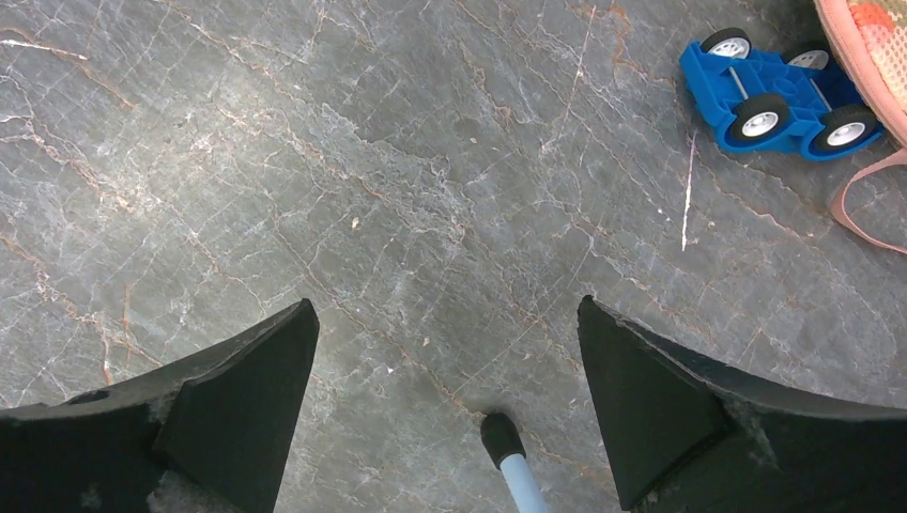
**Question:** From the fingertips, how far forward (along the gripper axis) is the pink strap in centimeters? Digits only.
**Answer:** 10.5

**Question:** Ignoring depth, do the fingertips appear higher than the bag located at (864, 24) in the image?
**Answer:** no

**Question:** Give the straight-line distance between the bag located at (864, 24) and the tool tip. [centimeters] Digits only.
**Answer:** 22.5

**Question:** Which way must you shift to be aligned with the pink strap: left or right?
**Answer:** right

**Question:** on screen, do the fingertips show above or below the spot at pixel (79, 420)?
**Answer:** above

